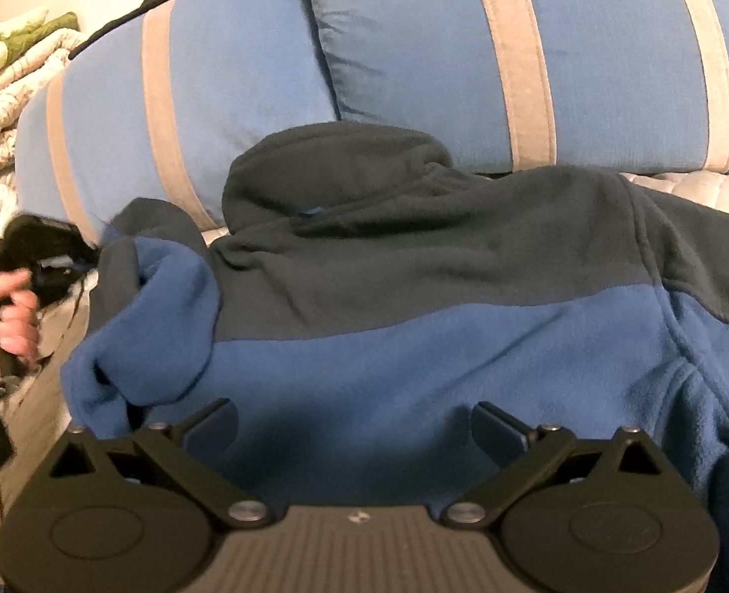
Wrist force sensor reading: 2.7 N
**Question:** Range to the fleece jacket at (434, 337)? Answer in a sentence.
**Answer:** Its depth is about 19.9 centimeters.

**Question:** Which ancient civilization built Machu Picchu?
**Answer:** The Inca built Machu Picchu in the 15th century.

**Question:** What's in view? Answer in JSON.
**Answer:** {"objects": ["blue and dark grey fleece garment", "blue cushions with beige stripes", "bedding", "hand", "black gripper"]}

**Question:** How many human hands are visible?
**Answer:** One hand is partly visible, at the left edge.

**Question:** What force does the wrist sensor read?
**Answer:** The wrist sensor reads 2.7 N.

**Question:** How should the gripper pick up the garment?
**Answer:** Pinch a raised fold of the fabric and lift slowly so it doesn't snag or slip.

